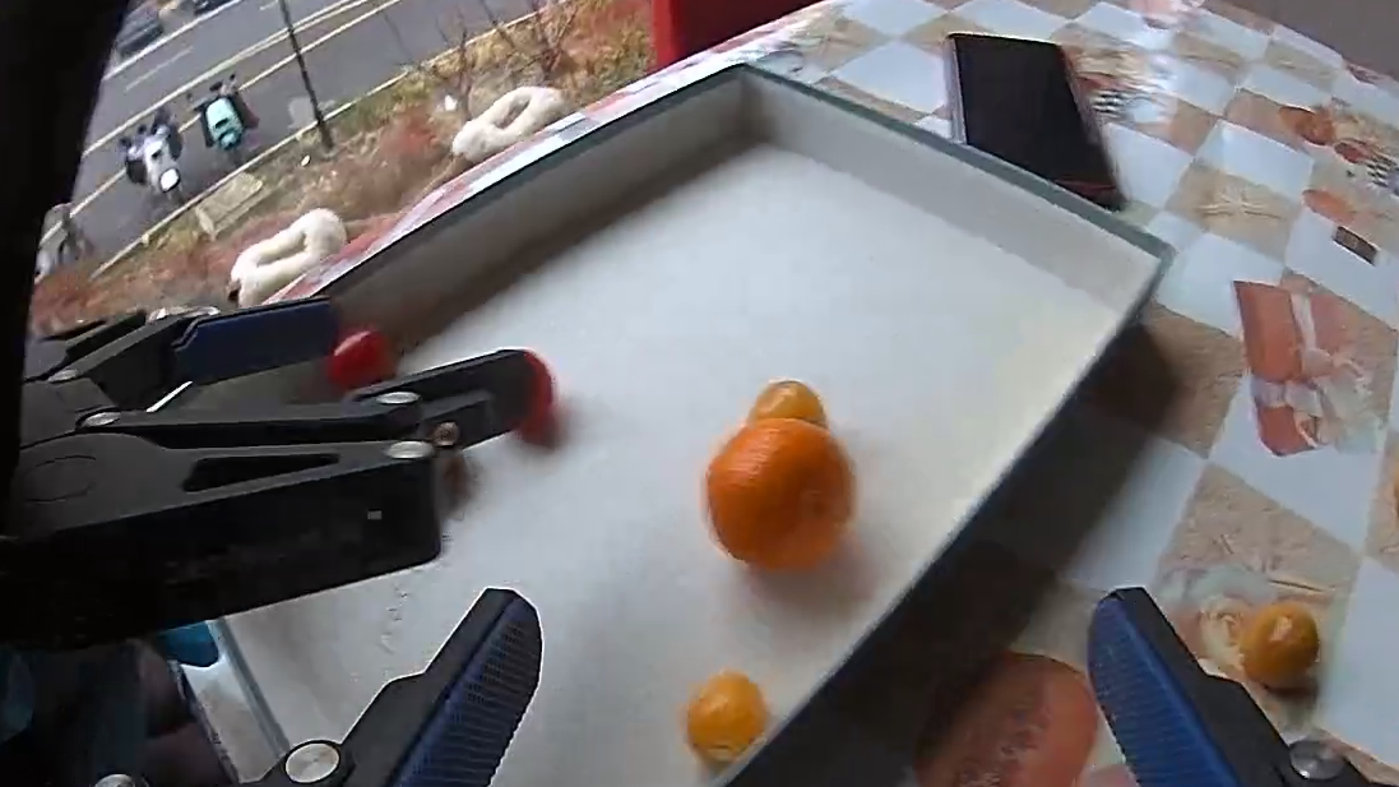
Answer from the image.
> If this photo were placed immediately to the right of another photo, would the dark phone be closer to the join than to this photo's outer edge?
no
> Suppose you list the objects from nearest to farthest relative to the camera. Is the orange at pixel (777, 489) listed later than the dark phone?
no
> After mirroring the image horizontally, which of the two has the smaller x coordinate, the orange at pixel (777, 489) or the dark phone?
the dark phone
